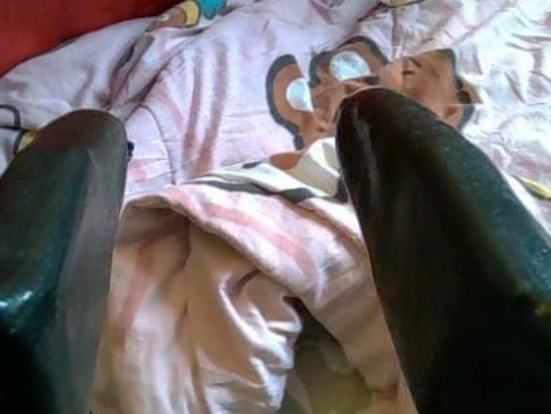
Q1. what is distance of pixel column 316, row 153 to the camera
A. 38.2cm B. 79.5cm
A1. A

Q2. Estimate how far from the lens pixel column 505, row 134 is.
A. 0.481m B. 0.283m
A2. A

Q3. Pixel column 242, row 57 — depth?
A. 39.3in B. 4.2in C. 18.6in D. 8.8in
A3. C

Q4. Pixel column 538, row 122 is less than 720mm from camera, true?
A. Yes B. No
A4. A

